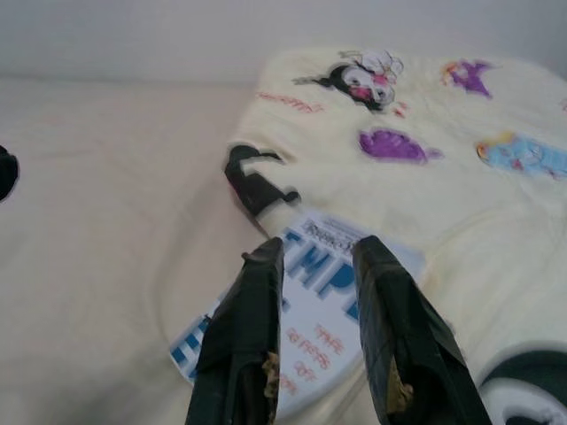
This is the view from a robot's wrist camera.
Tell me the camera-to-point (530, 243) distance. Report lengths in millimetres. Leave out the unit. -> 294
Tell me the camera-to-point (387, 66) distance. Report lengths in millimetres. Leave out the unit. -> 763
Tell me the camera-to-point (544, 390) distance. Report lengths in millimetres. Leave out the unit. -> 210
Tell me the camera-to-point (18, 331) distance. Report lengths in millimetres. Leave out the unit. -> 346
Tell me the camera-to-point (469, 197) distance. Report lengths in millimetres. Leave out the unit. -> 348
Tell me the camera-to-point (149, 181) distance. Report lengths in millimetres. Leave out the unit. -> 549
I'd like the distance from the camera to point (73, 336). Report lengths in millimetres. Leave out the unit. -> 339
